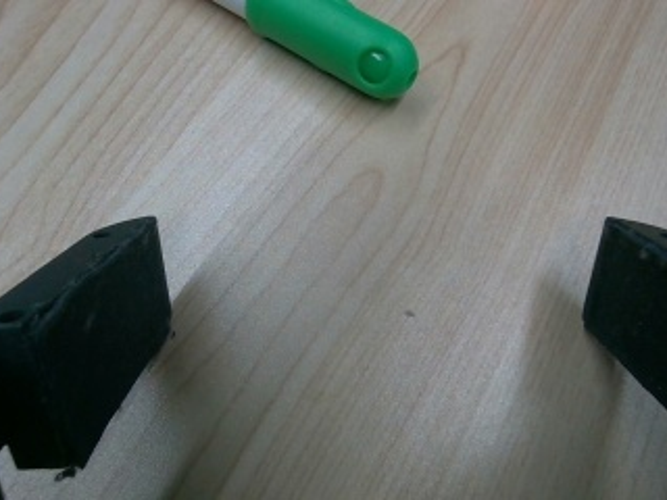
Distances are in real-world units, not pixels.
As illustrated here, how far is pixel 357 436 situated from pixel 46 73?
0.124 meters

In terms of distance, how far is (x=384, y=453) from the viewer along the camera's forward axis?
0.086 meters

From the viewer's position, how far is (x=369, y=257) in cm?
10.2

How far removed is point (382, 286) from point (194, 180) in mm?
52

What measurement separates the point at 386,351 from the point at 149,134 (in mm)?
80

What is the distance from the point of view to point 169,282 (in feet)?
0.329

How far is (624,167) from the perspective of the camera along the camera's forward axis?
0.361ft

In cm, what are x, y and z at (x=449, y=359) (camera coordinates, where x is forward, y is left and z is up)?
(9.3, -2.4, -2.3)

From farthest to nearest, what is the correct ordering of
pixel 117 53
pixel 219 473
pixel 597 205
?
pixel 117 53 > pixel 597 205 > pixel 219 473

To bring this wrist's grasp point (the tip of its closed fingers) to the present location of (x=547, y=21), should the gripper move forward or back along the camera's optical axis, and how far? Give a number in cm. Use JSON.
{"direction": "forward", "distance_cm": 1.8}

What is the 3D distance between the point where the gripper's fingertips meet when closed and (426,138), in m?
0.032

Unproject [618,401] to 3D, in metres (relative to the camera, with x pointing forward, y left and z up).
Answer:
(0.089, -0.057, -0.030)

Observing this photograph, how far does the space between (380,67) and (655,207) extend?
7.4cm

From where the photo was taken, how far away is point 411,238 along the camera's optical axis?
0.103 m

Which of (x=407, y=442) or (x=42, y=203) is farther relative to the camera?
(x=42, y=203)

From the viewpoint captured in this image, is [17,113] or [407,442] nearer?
[407,442]

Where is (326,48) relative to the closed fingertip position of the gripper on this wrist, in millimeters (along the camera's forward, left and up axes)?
(1, 14, 52)

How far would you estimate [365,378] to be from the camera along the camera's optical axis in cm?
9.2

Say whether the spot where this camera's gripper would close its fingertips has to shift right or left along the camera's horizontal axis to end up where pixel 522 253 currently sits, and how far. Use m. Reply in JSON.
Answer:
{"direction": "right", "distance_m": 0.030}

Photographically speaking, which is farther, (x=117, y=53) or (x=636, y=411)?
(x=117, y=53)

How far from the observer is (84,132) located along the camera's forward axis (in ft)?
0.382

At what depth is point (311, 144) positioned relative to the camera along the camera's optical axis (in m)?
0.114

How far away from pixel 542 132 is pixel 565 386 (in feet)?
0.207

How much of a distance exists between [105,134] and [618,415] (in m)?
0.133

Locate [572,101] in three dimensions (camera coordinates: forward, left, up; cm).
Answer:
(11.8, -6.4, 4.0)

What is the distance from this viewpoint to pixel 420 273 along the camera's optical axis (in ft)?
0.328

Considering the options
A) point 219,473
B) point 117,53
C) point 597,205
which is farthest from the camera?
point 117,53
